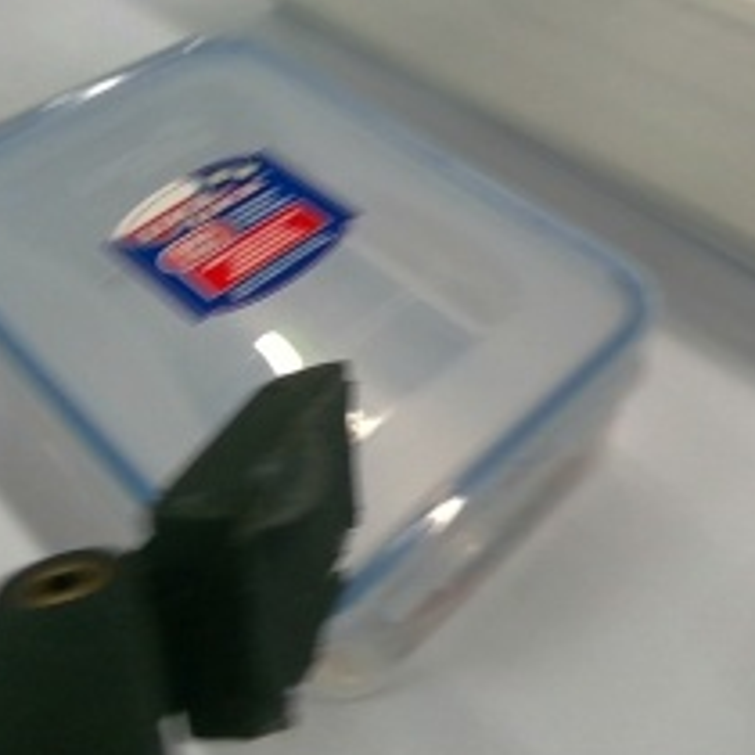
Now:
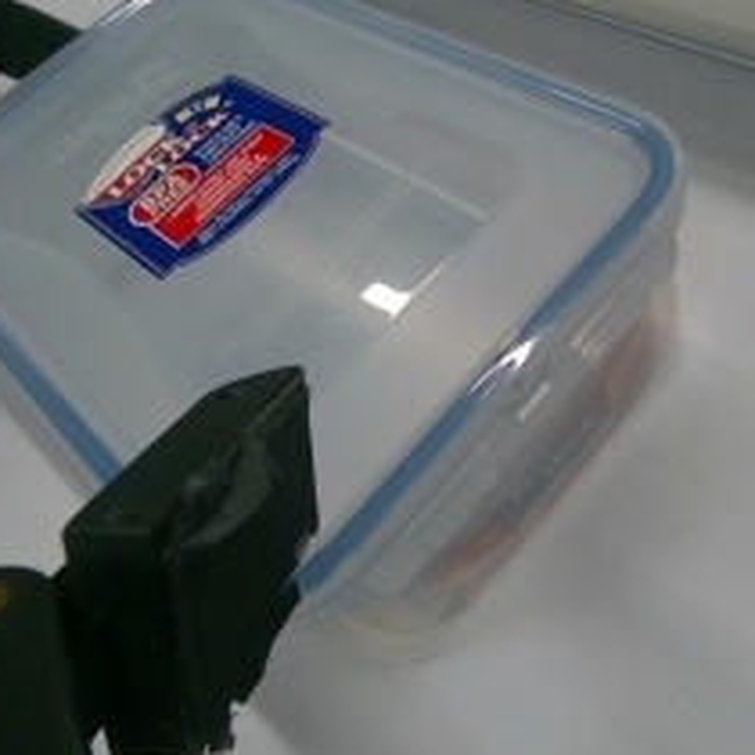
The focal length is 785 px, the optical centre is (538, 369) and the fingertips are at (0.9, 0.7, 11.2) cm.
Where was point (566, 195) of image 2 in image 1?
[555, 321]
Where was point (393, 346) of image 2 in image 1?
[388, 440]
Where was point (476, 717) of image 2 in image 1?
[414, 751]
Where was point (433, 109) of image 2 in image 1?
[446, 226]
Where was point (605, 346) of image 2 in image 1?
[574, 446]
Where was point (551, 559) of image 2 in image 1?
[486, 616]
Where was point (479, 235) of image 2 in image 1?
[476, 349]
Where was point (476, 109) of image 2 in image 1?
[482, 234]
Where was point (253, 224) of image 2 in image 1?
[282, 293]
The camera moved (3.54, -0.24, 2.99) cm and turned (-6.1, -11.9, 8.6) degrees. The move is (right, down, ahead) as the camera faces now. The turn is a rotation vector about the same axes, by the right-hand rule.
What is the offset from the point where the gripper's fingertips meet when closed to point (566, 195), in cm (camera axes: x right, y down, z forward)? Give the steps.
In image 1: (555, 321)
Lens distortion: small
Without the rotation = (555, 321) rotated by (6.1, 11.9, -8.6) degrees = (708, 219)
Disparity in x = 708 - 566 = 142 px
Pixels from centre = 708 - 538 = 170 px
Depth = (focal length * move right - pixels from centre * move ahead) / disparity = (785 * 3.54 - 170 * 2.99) / 142 = (2778.9 - 508.3) / 142 = 2270.6 / 142 = 16.0 cm
Right of the camera = (x - centre x) * depth / focal length = (566 - 538) * 16.0 / 785 = 0.6 cm
Down from the camera = (y - centre y) * depth / focal length = (195 - 369) * 16.0 / 785 = -3.5 cm
Offset = (right, down, depth) - fingertips = (0.6, -3.5, 16.0) - (0.9, 0.7, 11.2) = (-0.3, -4.2, 4.8) cm
Between the fingers? no
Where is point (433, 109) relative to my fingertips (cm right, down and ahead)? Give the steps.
In image 1: (446, 226)
Lens distortion: small
Without the rotation = (446, 226) rotated by (6.1, 11.9, -8.6) degrees = (582, 142)
Disparity in x = 582 - 433 = 149 px
Pixels from centre = 582 - 538 = 44 px
Depth = (focal length * move right - pixels from centre * move ahead) / disparity = (785 * 3.54 - 44 * 2.99) / 149 = (2778.9 - 131.56) / 149 = 2647.34 / 149 = 17.8 cm
Right of the camera = (x - centre x) * depth / focal length = (433 - 538) * 17.8 / 785 = -2.4 cm
Down from the camera = (y - centre y) * depth / focal length = (109 - 369) * 17.8 / 785 = -5.9 cm
Offset = (right, down, depth) - fingertips = (-2.4, -5.9, 17.8) - (0.9, 0.7, 11.2) = (-3.3, -6.6, 6.6) cm
Between the fingers? no
